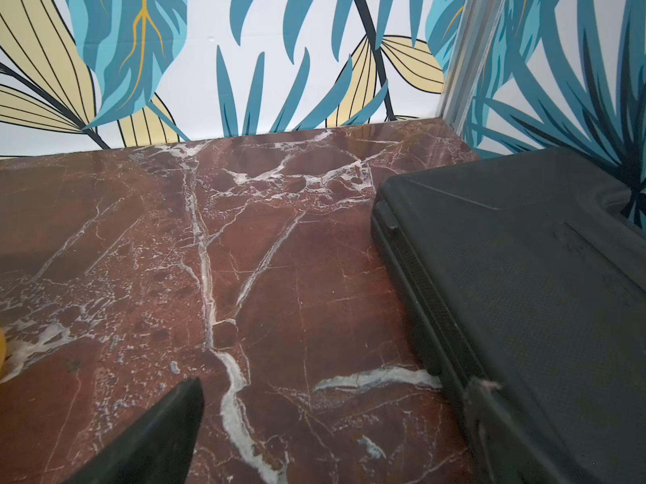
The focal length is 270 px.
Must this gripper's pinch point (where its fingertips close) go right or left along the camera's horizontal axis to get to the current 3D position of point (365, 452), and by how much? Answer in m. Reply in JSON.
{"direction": "right", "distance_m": 0.022}

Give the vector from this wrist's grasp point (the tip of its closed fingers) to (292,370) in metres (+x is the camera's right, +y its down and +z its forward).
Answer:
(-0.023, 0.032, 0.090)

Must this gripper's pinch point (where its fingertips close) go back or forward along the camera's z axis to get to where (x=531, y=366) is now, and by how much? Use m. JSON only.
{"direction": "forward", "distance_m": 0.027}

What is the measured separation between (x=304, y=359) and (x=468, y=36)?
44.2cm

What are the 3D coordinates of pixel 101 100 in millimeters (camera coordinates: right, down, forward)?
(-292, -175, 364)

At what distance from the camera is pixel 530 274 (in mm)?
153

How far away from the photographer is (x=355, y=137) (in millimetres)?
385

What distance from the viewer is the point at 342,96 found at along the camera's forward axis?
0.416m

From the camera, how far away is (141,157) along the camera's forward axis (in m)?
0.356

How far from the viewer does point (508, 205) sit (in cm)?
19.1

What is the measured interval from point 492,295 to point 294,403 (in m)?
0.133

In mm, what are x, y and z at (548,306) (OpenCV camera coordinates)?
(119, 32, 141)

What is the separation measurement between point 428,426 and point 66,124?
0.526 meters

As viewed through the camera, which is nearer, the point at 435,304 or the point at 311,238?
the point at 435,304

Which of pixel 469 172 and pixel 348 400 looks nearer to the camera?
pixel 348 400

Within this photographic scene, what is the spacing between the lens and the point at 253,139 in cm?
38.2

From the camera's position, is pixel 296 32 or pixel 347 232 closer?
pixel 347 232

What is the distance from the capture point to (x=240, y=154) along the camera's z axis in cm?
35.8

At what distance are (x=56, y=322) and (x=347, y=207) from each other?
0.843ft

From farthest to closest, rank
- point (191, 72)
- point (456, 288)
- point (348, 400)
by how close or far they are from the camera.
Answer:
point (191, 72) > point (348, 400) > point (456, 288)

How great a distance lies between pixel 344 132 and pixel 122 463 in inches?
15.33

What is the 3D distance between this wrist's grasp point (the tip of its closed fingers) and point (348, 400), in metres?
0.091

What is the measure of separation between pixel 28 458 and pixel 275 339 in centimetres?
14.6

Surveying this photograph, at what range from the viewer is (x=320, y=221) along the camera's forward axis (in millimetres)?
277

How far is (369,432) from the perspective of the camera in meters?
0.163

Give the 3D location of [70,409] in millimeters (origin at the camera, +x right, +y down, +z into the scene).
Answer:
(-156, 97, 174)

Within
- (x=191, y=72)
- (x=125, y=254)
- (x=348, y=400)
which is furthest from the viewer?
(x=191, y=72)
